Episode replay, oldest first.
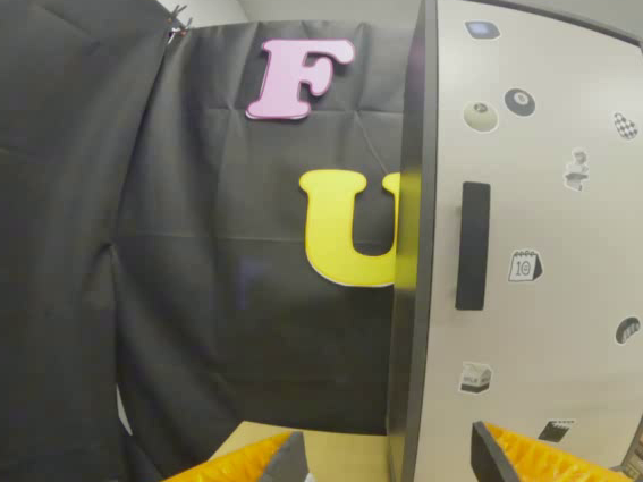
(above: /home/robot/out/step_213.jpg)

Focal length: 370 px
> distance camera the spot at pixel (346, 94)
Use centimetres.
98.4 cm
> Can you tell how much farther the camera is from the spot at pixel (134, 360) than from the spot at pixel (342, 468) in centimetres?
23.2 cm
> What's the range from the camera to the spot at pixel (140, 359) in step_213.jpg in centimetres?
89.0 cm
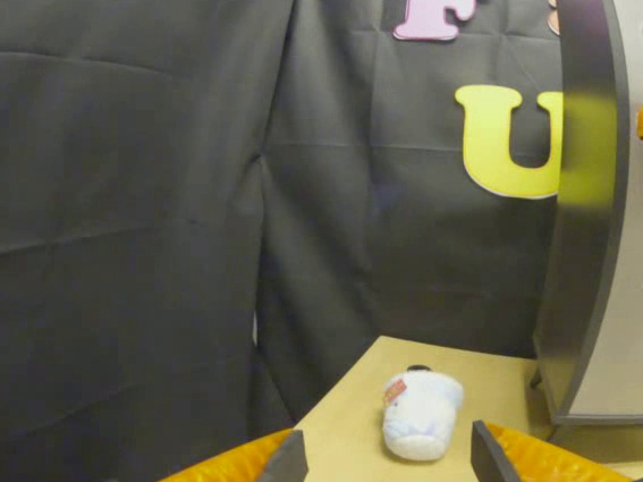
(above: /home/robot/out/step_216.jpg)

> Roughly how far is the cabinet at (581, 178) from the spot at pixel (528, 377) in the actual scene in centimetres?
53.2 cm
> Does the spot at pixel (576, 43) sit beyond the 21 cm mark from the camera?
yep
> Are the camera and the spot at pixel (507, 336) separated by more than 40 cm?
yep
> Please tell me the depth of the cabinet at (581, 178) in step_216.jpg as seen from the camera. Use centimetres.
45.8 cm
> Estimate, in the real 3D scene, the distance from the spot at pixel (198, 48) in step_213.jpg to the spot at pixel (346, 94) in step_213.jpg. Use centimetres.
57.4 cm
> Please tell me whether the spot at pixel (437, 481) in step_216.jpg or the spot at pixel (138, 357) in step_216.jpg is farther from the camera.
the spot at pixel (138, 357) in step_216.jpg
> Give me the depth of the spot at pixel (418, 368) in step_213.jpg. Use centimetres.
39.7 cm
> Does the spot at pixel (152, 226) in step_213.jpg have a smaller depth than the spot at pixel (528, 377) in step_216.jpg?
nope
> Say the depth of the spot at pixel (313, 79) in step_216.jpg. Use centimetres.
94.7 cm
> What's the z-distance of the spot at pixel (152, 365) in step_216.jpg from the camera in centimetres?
74.0 cm
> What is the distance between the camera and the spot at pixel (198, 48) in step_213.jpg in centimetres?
103.6 cm
